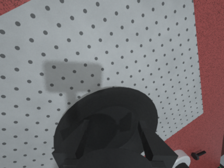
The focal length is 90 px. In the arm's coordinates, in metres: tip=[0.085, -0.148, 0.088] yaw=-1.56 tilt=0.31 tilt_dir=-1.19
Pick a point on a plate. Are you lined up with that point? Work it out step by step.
Plate: pixel (109, 119)
Going straight down, the gripper lands at: (110, 115)
Gap right in the image ≈ -0.001 m
Gap up in the image ≈ -0.009 m
Image right, in the arm's axes = (cos(yaw), sin(yaw)) = (cos(-1.56), sin(-1.56)) = (0.011, -1.000)
Image up, in the arm's axes = (-sin(yaw), cos(yaw)) = (1.000, 0.011)
Move = gap right × image right + gap up × image up = -0.001 × (0.011, -1.000) + (-0.009) × (1.000, 0.011) = (-0.009, 0.001) m
New position = tip + move = (0.085, -0.148) + (-0.009, 0.001) = (0.076, -0.147) m
Length of the move = √((-0.009)² + 0.001²) = 0.009 m
Lined up (within 0.02 m)? 0.009 < 0.02, so yes
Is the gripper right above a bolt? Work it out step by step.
Bolt: pixel (197, 155)
Going straight down, the gripper lands at: (110, 115)
Gap right in the image ≈ 0.286 m
Gap up in the image ≈ -0.209 m
Image right, in the arm's axes = (cos(yaw), sin(yaw)) = (cos(-1.56), sin(-1.56)) = (0.011, -1.000)
Image up, in the arm's axes = (-sin(yaw), cos(yaw)) = (1.000, 0.011)
Move = gap right × image right + gap up × image up = 0.286 × (0.011, -1.000) + (-0.209) × (1.000, 0.011) = (-0.206, -0.288) m
New position = tip + move = (0.085, -0.148) + (-0.206, -0.288) = (-0.121, -0.436) m
Length of the move = √((-0.206)² + (-0.288)²) = 0.354 m
Lined up (within 0.02 m)? 0.354 ≥ 0.02, so no
